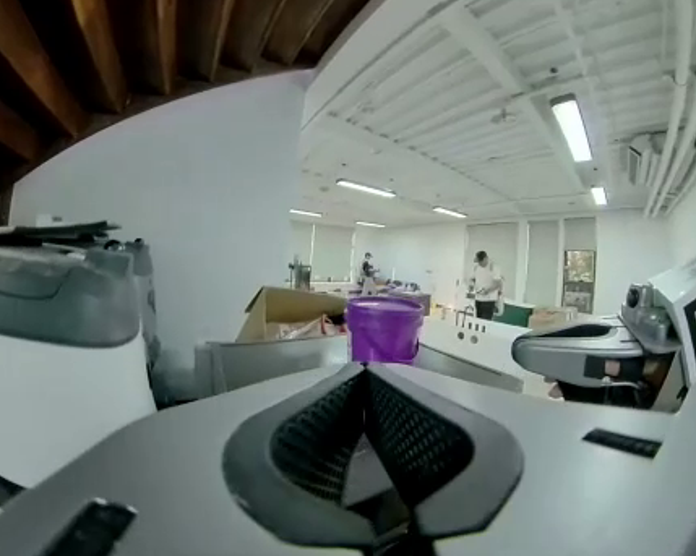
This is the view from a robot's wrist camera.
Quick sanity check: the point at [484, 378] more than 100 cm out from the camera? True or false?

False.

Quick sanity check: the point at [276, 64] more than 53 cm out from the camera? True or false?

True.

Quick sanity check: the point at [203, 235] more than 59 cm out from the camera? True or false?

True.

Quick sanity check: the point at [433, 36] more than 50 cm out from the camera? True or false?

True.

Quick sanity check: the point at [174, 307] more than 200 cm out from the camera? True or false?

False.

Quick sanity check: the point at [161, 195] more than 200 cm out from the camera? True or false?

False.

